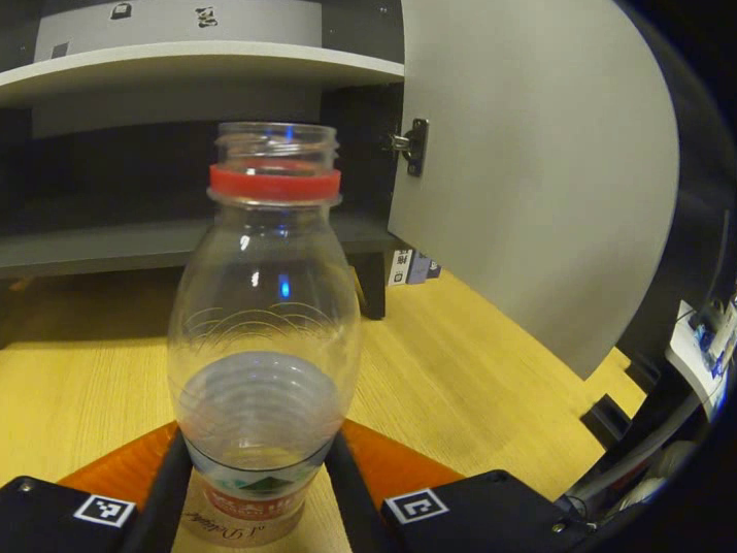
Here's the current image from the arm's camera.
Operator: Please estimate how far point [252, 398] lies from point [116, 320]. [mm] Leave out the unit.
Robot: 333
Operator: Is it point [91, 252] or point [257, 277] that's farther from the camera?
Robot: point [91, 252]
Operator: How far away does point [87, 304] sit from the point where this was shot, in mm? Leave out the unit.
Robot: 297
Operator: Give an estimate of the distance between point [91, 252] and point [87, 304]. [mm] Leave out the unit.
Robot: 137
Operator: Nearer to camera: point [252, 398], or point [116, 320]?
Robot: point [252, 398]
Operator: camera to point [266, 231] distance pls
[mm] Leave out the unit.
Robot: 75
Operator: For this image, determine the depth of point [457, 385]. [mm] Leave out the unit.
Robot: 343
